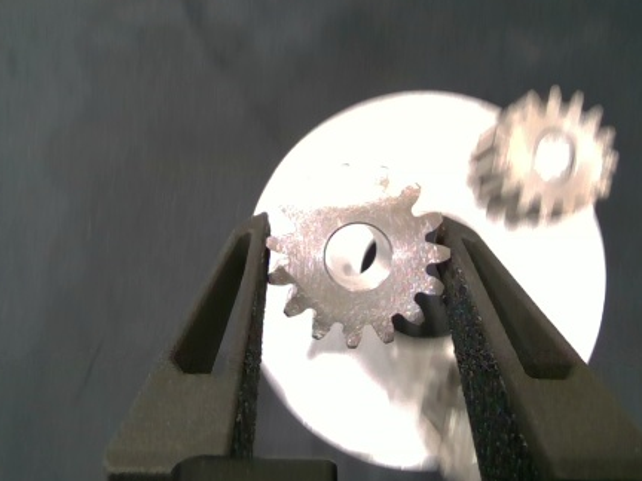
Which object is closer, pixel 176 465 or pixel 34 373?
pixel 176 465

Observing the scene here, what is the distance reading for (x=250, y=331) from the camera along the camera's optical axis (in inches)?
3.44

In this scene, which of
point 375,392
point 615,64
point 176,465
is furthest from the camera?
point 615,64

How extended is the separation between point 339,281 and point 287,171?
8.0cm

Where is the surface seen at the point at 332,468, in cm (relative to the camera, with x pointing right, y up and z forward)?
(0.1, -3.0, 6.2)

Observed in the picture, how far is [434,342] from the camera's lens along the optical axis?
18.1 centimetres

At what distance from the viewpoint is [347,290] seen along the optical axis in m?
0.107

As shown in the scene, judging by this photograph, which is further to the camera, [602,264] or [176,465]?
[602,264]

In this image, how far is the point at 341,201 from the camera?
4.28 inches

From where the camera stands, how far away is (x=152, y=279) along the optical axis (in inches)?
7.22

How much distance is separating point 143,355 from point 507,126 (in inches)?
6.07

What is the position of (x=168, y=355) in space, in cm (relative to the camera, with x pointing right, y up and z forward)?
(-2.5, -1.9, 7.8)

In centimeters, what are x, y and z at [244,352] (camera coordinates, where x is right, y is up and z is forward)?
(-1.3, -1.9, 8.0)

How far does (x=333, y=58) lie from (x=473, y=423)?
14.8 cm

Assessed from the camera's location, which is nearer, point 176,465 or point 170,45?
point 176,465

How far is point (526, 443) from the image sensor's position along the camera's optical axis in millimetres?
69

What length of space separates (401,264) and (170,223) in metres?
0.110

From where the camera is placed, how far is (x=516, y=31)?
19.8 cm

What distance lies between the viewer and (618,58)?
20.0 cm

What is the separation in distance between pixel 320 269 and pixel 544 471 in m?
0.058

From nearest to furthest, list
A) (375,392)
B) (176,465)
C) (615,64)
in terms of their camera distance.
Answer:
(176,465)
(375,392)
(615,64)

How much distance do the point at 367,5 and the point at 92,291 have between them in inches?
6.19

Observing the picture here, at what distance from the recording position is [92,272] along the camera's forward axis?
0.599 feet
